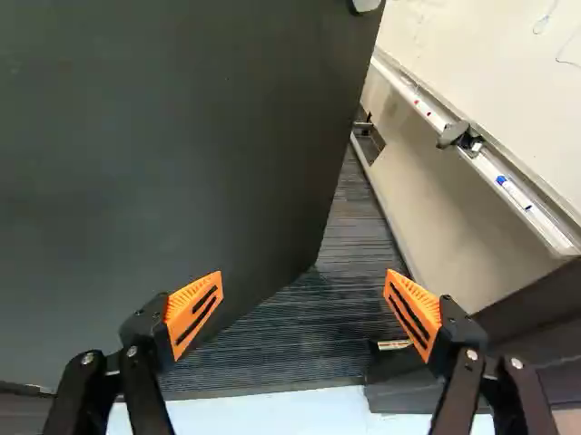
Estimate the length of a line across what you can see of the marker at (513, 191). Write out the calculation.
Actual size ≈ 11.8 cm
Edges: (497, 176), (530, 208)
Apparent size = √((530 − 497)² + (208 − 176)²) = 46 px
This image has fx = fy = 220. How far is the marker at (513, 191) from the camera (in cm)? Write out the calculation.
Depth = focal length × actual size / apparent size = 220 × 11.8 / 46 = 56.4 cm
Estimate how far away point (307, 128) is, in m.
0.48
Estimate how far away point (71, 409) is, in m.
0.07
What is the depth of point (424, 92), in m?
0.94
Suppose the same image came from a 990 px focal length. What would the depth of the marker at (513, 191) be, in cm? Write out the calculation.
Depth = focal length × actual size / apparent size = 990 × 11.8 / 46 = 254.0 cm
